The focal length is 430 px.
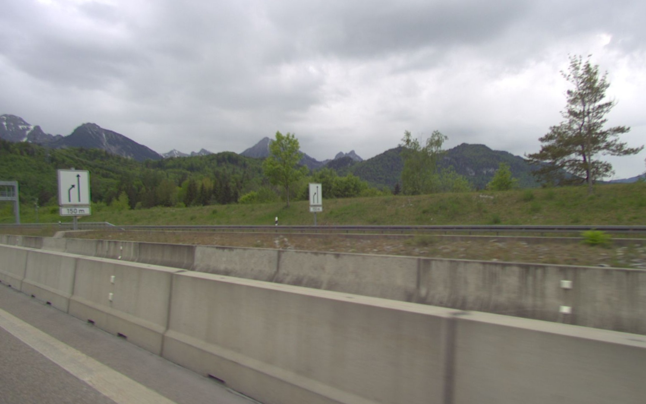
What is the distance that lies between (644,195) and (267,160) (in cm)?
2917

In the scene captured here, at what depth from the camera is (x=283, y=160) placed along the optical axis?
130ft

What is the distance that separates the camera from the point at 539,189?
88.4ft

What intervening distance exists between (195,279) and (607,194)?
889 inches

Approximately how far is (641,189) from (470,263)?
22289 millimetres

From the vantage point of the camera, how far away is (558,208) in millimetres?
23390

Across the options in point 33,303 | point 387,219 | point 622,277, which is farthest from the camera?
point 387,219

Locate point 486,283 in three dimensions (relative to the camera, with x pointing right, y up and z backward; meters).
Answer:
(2.34, -1.13, -5.98)

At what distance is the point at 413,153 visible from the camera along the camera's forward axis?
123 feet

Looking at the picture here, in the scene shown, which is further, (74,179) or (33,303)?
(74,179)

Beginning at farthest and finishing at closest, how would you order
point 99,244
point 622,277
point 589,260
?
1. point 99,244
2. point 589,260
3. point 622,277

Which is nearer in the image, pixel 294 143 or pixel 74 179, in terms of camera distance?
pixel 74 179

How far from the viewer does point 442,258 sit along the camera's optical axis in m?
6.61

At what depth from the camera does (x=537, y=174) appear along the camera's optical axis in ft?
105

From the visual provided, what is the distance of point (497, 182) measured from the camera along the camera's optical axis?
3197 centimetres

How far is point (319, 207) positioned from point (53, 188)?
54.9 feet

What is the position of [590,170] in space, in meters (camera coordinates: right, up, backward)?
(17.91, 2.07, -27.75)

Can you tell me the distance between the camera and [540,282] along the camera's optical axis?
5.48 metres

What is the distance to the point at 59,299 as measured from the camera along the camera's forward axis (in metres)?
7.88

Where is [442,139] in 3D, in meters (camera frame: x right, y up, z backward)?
(10.41, 5.26, -36.99)

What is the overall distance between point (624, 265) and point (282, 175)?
34.8 m

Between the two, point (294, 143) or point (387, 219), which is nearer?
point (387, 219)

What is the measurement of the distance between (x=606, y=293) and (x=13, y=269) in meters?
12.2
